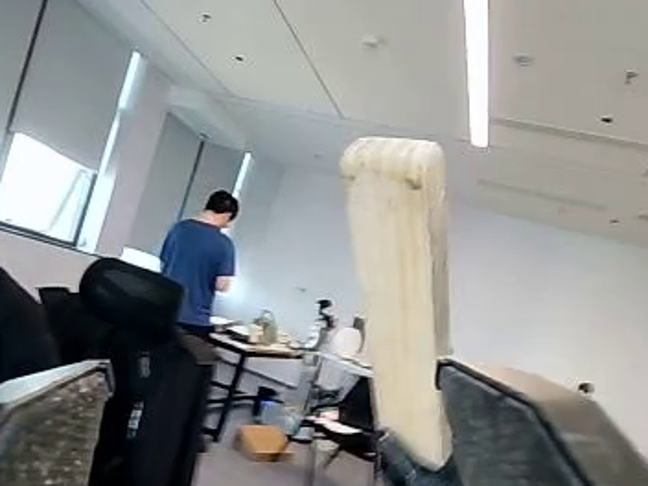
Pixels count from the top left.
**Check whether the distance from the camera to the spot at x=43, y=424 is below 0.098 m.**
Yes

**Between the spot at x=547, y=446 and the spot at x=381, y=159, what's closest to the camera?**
The spot at x=547, y=446

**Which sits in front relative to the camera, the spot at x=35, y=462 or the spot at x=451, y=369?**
The spot at x=35, y=462

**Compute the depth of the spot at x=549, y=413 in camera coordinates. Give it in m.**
Around 0.069 m

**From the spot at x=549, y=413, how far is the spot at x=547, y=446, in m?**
Around 0.005 m

